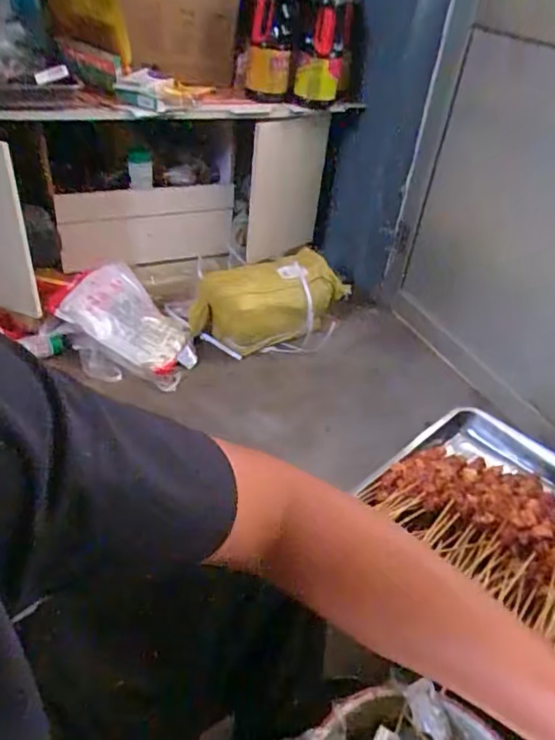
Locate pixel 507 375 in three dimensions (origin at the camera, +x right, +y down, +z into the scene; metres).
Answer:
(0.608, 0.014, 1.437)

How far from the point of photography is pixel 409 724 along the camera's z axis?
1.919 ft

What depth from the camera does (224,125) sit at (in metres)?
1.236

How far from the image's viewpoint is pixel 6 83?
3.237 feet

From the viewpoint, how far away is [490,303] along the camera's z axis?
145.2 cm

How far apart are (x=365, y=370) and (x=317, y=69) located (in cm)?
68.6

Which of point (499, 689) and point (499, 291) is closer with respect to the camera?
point (499, 689)

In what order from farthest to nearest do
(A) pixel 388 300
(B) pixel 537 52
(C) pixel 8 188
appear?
1. (A) pixel 388 300
2. (C) pixel 8 188
3. (B) pixel 537 52

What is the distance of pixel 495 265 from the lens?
4.662 feet

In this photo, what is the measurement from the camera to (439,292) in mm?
1498

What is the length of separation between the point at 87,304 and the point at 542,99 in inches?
42.02

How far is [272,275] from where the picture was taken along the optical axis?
1.369m

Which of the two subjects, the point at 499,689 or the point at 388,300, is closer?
the point at 499,689

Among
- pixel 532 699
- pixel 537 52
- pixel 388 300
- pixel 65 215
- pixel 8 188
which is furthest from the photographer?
pixel 388 300

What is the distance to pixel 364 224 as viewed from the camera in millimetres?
1548

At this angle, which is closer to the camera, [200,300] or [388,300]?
[200,300]

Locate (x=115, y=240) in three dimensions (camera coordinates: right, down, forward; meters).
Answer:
(-0.414, -0.332, 1.389)

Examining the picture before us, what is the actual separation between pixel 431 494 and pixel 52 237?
110.0 centimetres

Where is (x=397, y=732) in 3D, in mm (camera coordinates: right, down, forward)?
(129, 390, 584)

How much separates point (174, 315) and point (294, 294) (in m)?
0.322

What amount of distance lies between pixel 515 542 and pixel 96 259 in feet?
3.917

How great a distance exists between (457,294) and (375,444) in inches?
18.72

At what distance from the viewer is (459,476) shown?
736 millimetres
